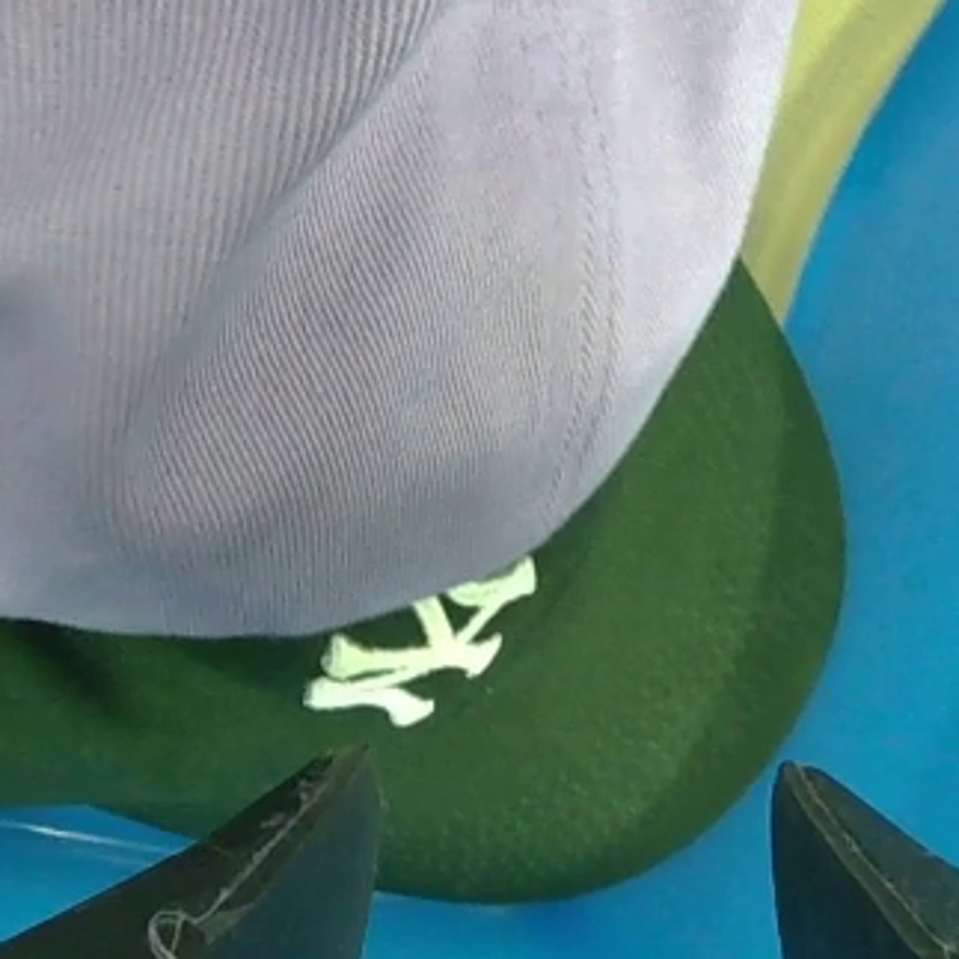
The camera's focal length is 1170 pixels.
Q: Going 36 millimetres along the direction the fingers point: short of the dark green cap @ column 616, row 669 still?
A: Yep
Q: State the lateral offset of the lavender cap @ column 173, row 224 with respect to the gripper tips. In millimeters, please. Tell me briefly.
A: 33 millimetres to the left or so.
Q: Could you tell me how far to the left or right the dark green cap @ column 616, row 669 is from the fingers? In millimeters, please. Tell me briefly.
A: Something like 7 millimetres to the right.
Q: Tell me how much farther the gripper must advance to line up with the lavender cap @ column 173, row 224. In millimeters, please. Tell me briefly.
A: Close to 8 millimetres.
